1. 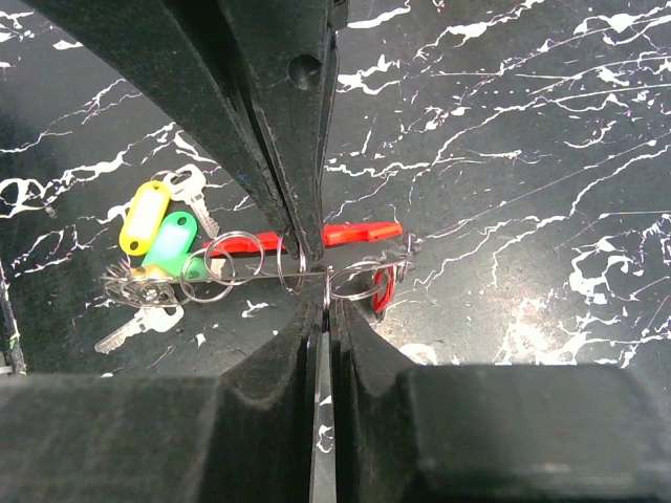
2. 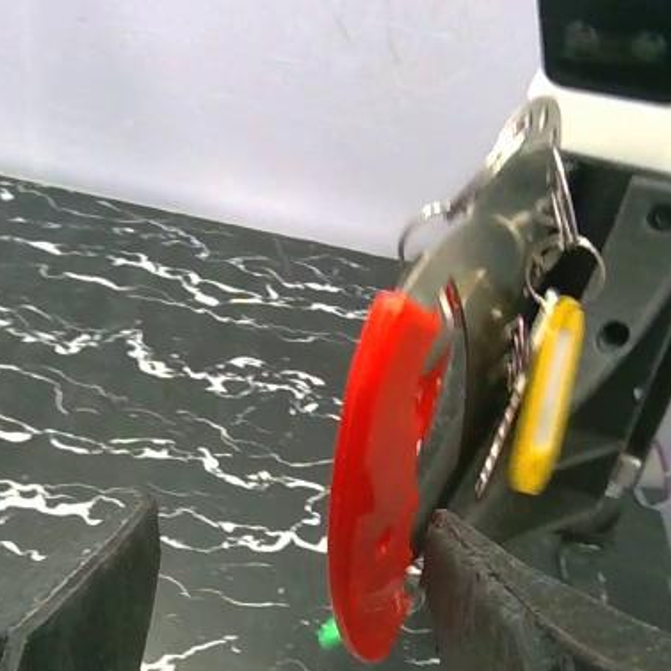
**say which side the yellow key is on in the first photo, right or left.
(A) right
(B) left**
(B) left

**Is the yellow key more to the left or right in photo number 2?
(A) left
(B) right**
(B) right

